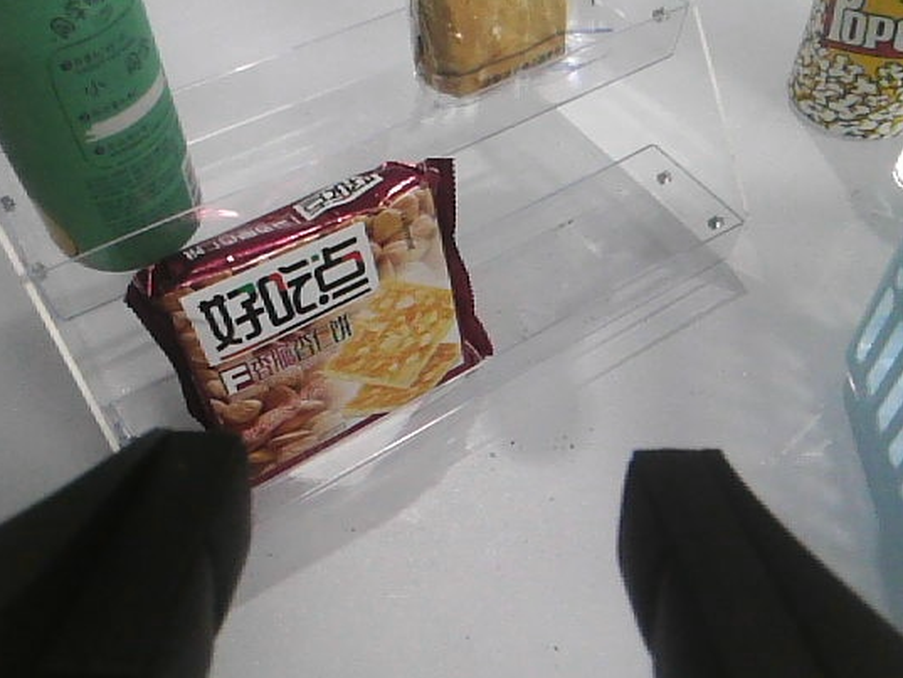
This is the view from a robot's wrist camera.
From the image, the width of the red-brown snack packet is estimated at 135 millimetres.
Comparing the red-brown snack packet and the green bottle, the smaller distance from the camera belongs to the green bottle.
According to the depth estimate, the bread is 391 millimetres from the camera.
